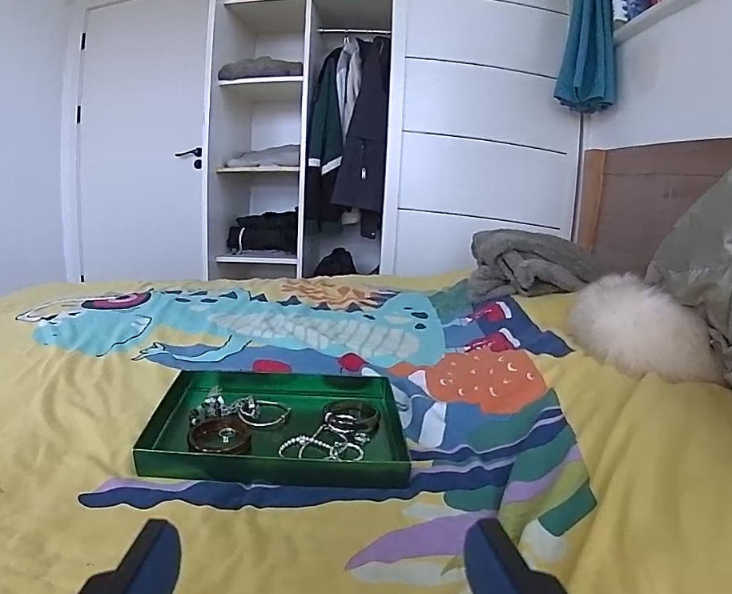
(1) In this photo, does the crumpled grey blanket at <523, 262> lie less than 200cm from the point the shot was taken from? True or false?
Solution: True.
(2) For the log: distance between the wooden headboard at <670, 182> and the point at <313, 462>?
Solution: 105.7cm.
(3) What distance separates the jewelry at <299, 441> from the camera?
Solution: 56.4cm.
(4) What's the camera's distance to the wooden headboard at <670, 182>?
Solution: 100.4cm.
